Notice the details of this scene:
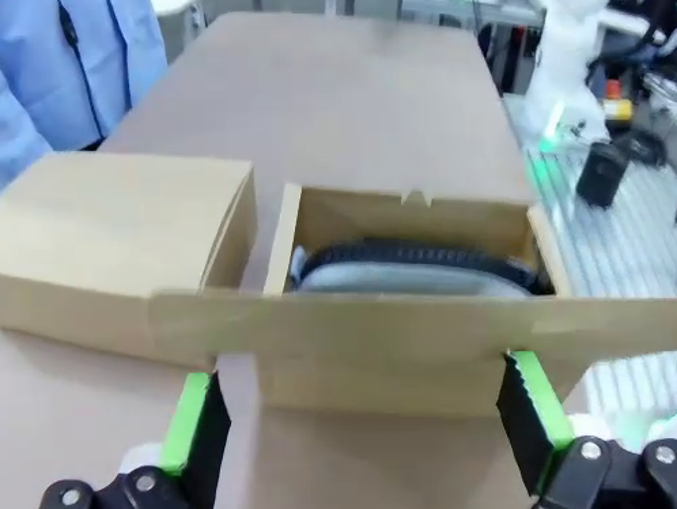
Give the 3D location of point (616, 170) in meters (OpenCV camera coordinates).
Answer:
(0.500, -0.149, 0.783)

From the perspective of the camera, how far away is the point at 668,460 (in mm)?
81

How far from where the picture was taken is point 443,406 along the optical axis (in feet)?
1.21

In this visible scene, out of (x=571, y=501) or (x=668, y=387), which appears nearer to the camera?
(x=571, y=501)

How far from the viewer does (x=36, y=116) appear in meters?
0.61

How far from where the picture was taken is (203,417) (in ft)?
0.38

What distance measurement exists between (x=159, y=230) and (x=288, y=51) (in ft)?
2.04

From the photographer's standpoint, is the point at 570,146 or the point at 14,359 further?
the point at 570,146

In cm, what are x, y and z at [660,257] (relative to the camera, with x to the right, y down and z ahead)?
(56.6, 0.7, 74.1)

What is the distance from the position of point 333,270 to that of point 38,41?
0.55 m

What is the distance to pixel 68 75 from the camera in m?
0.62

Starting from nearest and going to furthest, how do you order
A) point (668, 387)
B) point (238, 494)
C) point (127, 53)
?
point (238, 494) < point (668, 387) < point (127, 53)

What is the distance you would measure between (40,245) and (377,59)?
697 millimetres

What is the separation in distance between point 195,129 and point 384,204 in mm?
343

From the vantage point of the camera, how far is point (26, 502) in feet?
0.96

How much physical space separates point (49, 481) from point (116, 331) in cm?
13.7

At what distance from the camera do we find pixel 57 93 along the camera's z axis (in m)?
0.62

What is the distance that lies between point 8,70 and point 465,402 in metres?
0.69

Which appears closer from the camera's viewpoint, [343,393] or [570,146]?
[343,393]

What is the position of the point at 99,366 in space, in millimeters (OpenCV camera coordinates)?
(-207, 98, 387)

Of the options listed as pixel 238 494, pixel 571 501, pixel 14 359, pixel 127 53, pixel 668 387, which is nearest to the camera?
pixel 571 501

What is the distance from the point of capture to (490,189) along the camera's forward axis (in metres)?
0.60

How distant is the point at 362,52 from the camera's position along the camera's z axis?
88.9 cm
